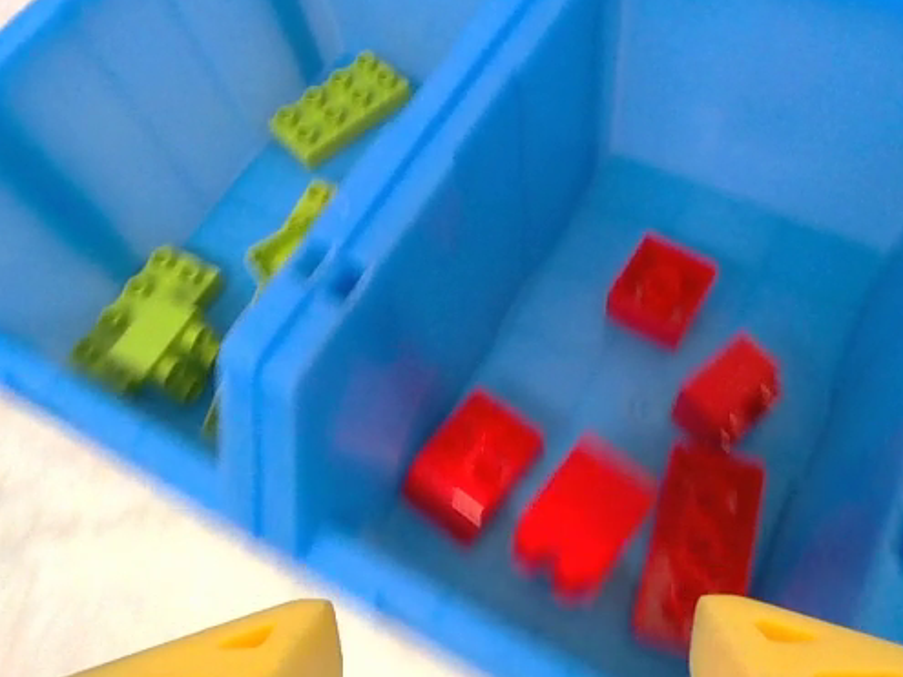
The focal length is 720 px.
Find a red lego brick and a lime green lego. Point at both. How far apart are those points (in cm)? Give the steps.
Red lego brick: at (663, 285), depth ≈ 27.4 cm
Lime green lego: at (362, 93), depth ≈ 34.1 cm
Offset across the image ≈ 16.2 cm
Depth offset = 34.1 - 27.4 = 6.7 cm
Distance = √(offset across the image² + depth offset²) = √(16.2² + 6.7²) = 17.5 cm
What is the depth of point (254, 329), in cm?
17.6
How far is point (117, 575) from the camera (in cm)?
26.6
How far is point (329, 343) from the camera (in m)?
0.177
